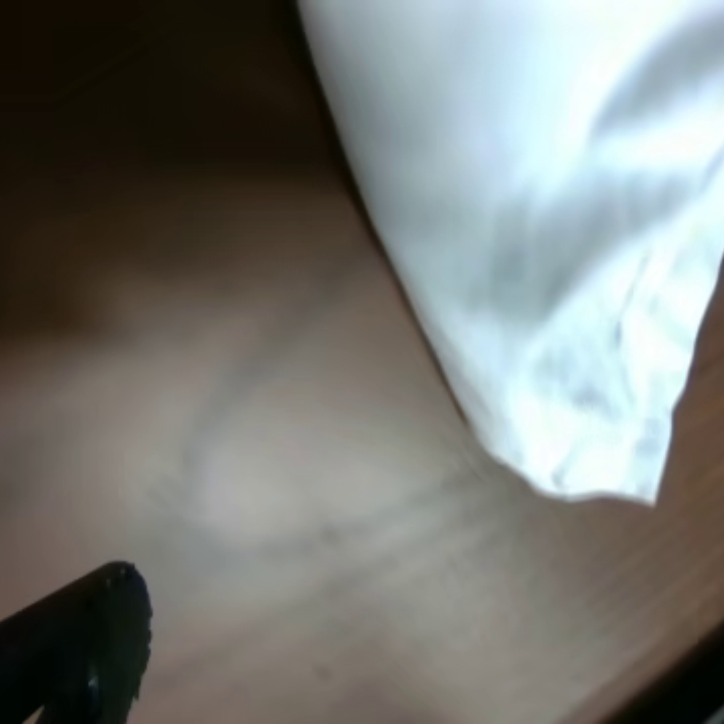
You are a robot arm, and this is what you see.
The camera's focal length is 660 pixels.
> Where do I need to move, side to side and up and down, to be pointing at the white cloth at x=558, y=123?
0.029 metres right, then 0.053 metres up.
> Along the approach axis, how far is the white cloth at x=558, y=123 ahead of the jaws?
About 0.108 metres.
